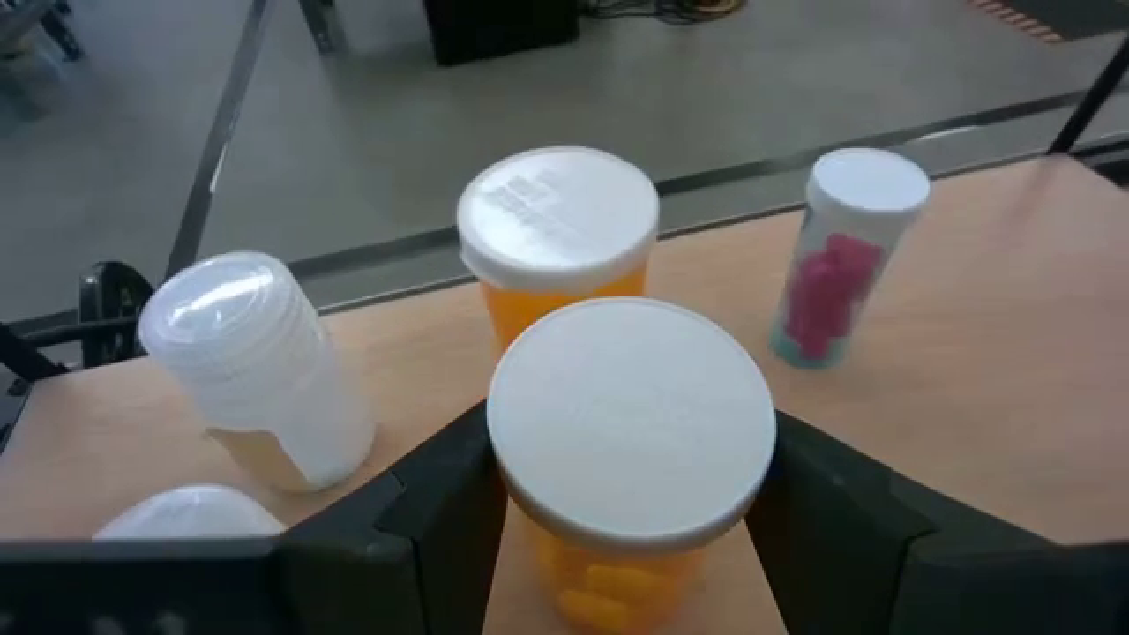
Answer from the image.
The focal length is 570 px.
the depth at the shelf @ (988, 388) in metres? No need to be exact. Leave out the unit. 0.17
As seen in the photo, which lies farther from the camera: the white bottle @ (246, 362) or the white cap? white bottle
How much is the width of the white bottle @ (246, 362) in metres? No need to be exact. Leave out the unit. 0.03
